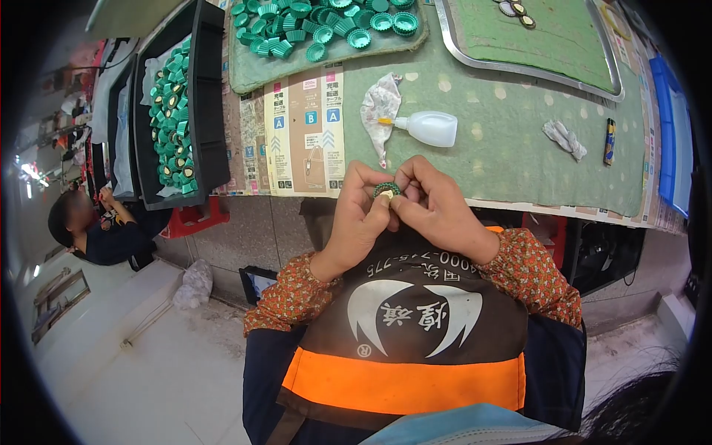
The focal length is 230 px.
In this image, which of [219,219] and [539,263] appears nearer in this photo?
[539,263]

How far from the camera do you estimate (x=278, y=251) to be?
4.647ft

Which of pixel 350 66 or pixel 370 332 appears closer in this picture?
pixel 370 332

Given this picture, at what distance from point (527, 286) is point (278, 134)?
436 mm

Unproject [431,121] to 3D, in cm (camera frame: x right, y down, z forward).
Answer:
(8.9, -12.5, 25.0)

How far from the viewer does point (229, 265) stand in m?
1.624

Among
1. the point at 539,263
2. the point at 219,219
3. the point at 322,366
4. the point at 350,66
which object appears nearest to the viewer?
the point at 322,366

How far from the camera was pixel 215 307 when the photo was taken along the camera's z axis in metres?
1.565

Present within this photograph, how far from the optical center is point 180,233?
40.15 inches

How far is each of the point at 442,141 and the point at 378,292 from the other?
209 millimetres

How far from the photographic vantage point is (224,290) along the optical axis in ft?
5.669

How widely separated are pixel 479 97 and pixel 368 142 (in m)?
0.172

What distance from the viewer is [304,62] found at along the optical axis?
0.279 metres

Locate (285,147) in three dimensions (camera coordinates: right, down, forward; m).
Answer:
(-0.118, -0.123, 0.342)

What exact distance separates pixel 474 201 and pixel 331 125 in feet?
0.767

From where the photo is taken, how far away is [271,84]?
31.0 cm

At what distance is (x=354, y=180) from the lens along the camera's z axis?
10.17 inches

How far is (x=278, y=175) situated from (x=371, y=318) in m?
0.268

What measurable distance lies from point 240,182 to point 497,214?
702 mm

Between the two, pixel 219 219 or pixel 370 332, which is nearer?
pixel 370 332

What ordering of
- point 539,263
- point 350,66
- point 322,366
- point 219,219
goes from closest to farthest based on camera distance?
1. point 322,366
2. point 539,263
3. point 350,66
4. point 219,219

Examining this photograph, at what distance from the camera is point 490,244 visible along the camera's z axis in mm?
235

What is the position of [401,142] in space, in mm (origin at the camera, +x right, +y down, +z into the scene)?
(59, -111, 296)
